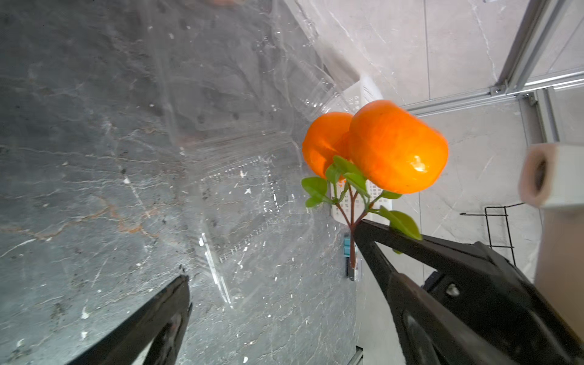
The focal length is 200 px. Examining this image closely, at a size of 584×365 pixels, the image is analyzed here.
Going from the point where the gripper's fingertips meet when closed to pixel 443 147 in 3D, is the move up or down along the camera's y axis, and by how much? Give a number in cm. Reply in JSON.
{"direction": "up", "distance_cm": 6.5}

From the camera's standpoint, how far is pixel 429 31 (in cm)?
44.4

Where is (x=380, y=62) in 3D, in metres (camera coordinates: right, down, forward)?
(0.234, -0.276, 0.537)

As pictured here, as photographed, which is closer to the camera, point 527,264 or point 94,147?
point 94,147

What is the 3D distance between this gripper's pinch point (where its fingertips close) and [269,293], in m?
0.246

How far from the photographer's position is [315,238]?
43.3 centimetres

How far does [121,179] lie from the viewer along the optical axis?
0.169 meters

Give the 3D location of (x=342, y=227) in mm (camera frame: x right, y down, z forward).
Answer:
(143, 136, 567)

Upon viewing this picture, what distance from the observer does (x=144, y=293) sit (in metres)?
0.178

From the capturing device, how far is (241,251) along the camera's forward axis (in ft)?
0.879

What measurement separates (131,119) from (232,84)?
0.131 m

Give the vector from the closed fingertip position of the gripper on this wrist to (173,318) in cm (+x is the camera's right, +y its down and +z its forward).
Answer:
(-4.8, 0.4, -1.2)

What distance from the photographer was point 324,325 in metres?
0.443

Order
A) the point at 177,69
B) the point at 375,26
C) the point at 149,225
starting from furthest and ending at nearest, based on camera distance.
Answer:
1. the point at 375,26
2. the point at 177,69
3. the point at 149,225

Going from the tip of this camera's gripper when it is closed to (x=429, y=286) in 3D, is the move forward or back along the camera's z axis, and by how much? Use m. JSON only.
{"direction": "forward", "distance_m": 0.029}

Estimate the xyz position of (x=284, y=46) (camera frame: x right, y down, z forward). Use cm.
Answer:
(-1.3, -22.1, 37.6)

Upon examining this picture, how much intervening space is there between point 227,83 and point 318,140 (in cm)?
16.4

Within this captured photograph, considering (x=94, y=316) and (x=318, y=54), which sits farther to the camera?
(x=318, y=54)

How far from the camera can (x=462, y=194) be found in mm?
590

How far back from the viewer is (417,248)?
129 mm

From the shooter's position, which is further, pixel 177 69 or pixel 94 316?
pixel 177 69

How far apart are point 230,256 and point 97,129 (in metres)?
0.175

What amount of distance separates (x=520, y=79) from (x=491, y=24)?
19.6cm

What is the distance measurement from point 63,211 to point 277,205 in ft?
0.776

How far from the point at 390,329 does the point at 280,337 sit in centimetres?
48.5

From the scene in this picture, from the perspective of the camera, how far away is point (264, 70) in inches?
12.89

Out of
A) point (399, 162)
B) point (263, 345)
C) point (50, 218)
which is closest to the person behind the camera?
point (399, 162)
